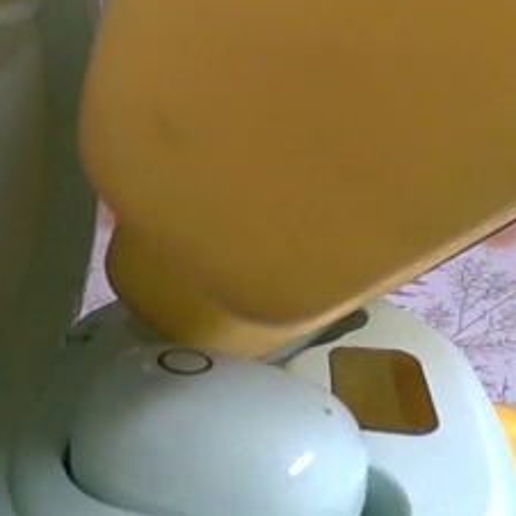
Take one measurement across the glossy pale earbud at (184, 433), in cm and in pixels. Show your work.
Real size ≈ 2.1 cm
Endpoints: (82, 396), (363, 498)
Size in pixels = sqrt((363 - 82)^2 + (498 - 396)^2) = 299 px
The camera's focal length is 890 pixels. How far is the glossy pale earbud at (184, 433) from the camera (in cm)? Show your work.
Depth = focal length * real size / size in pixels = 890 * 2.1 / 299 = 6.3 cm
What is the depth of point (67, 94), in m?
0.09
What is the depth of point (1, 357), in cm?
8.1
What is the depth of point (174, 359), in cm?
6.6
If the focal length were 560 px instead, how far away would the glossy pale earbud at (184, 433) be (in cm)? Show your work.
Depth = focal length * real size / size in pixels = 560 * 2.1 / 299 = 3.9 cm
